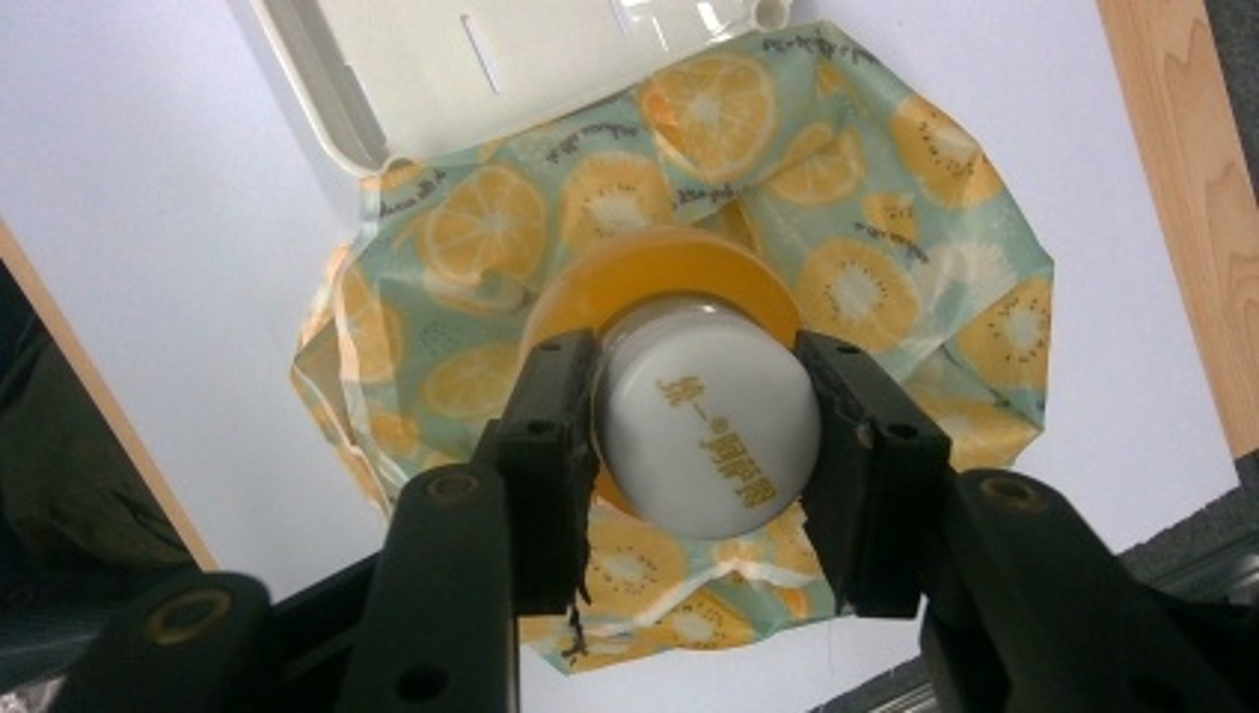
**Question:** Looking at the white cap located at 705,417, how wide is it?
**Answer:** 0.03 m

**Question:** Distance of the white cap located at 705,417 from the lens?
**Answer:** 0.09 m

